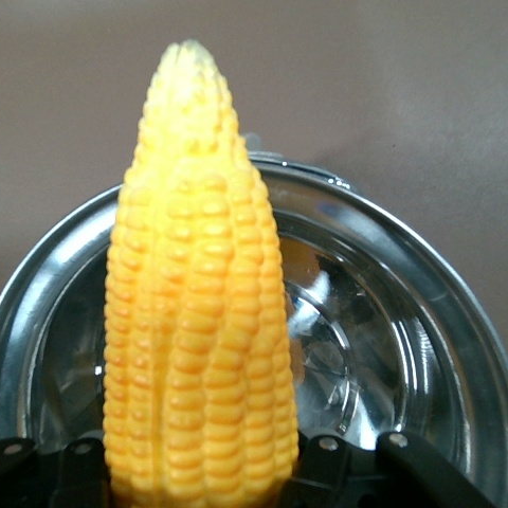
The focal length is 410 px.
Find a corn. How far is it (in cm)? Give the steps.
Position in the image: (201, 318)
Endpoints: (107, 274), (283, 274)
Span in pixels = 283 - 107 = 176 px
Physical span ≈ 4.1 cm
Distance = focal length * physical span / span in pixels = 410 * 4.1 / 176 = 9.6 cm
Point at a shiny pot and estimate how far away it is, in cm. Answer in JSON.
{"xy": [407, 318], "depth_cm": 17.5}
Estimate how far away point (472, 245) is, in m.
0.269
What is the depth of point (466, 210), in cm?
27.0
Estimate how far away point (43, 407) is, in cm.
18.9
